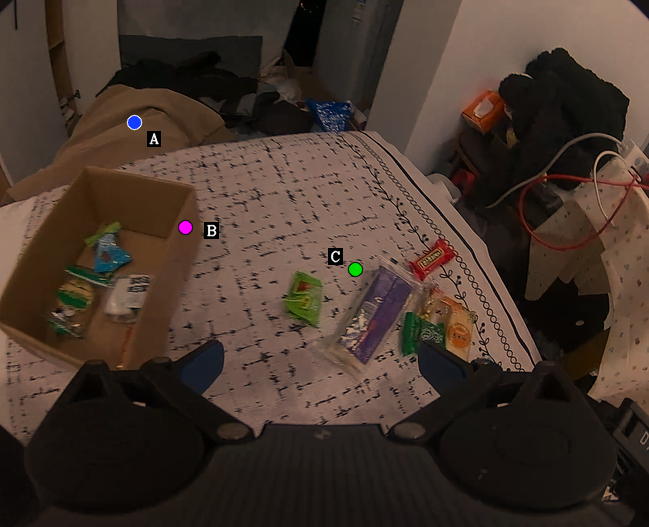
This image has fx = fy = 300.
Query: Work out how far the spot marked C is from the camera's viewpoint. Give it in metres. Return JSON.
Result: {"estimate_m": 0.364}
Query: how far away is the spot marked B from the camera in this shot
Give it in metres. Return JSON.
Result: {"estimate_m": 0.273}
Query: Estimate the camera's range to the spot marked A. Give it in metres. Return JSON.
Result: {"estimate_m": 0.583}
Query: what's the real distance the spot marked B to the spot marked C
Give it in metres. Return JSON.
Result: {"estimate_m": 0.202}
